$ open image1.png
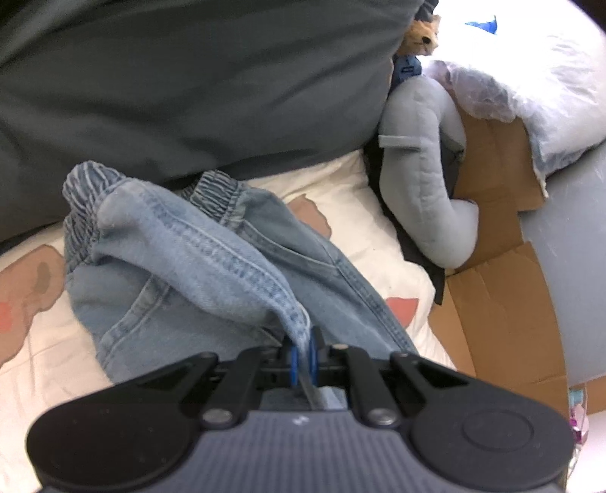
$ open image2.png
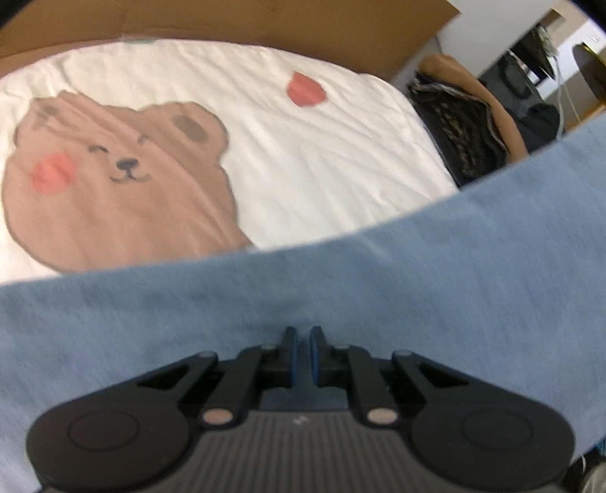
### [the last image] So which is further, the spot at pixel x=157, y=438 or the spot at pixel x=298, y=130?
The spot at pixel x=298, y=130.

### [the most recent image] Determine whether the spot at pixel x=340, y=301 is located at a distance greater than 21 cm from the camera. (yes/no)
No.

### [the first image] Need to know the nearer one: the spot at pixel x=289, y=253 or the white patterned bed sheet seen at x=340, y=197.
The spot at pixel x=289, y=253.

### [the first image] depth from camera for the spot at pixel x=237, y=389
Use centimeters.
6.9 cm.

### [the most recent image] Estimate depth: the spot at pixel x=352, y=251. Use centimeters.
16.4 cm.

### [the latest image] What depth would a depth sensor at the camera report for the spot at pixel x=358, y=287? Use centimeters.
15.6 cm.

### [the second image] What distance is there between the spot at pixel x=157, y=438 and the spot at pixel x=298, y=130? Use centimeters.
23.5 cm.

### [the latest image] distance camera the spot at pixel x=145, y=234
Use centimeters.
13.1 cm.

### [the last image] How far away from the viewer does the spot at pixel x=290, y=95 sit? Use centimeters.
24.3 cm.

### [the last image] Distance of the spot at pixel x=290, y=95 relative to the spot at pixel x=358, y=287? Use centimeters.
20.5 cm.

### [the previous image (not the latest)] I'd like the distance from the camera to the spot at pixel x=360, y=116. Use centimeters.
28.7 cm.

